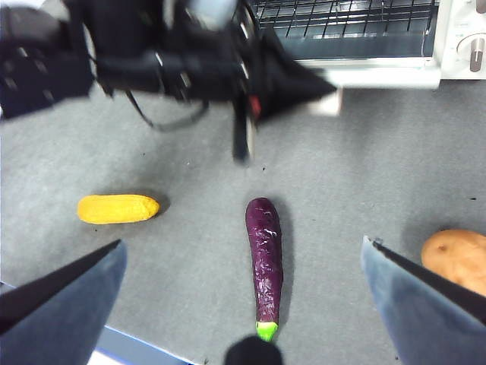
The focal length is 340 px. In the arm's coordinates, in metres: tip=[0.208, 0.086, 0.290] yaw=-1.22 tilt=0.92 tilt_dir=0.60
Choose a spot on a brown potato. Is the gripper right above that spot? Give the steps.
Brown potato: at (456, 259)
Spot straight below the gripper: (325, 330)
Error right in the image ≈ 0.126 m
Error up in the image ≈ 0.049 m
Image right, in the arm's axes = (cos(yaw), sin(yaw)) = (cos(-1.22), sin(-1.22)) = (0.344, -0.939)
Image up, in the arm's axes = (-sin(yaw), cos(yaw)) = (0.939, 0.344)
Move = error right × image right + error up × image up = 0.126 × (0.344, -0.939) + 0.049 × (0.939, 0.344) = (0.089, -0.101) m
Target = tip + move = (0.208, 0.086) + (0.089, -0.101) = (0.297, -0.015) m
Distance to move = √(0.089² + (-0.101)²) = 0.135 m
Lined up (within 0.02 m)? 0.135 ≥ 0.02, so no
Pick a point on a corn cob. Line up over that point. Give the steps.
Corn cob: at (118, 208)
Spot straight below the gripper: (325, 330)
Error right in the image ≈ -0.267 m
Error up in the image ≈ 0.158 m
Image right, in the arm's axes = (cos(yaw), sin(yaw)) = (cos(-1.22), sin(-1.22)) = (0.344, -0.939)
Image up, in the arm's axes = (-sin(yaw), cos(yaw)) = (0.939, 0.344)
Move = error right × image right + error up × image up = -0.267 × (0.344, -0.939) + 0.158 × (0.939, 0.344) = (0.057, 0.305) m
Target = tip + move = (0.208, 0.086) + (0.057, 0.305) = (0.265, 0.391) m
Distance to move = √(0.057² + 0.305²) = 0.310 m
Lined up before moving (within 0.02 m)? 0.310 ≥ 0.02, so no
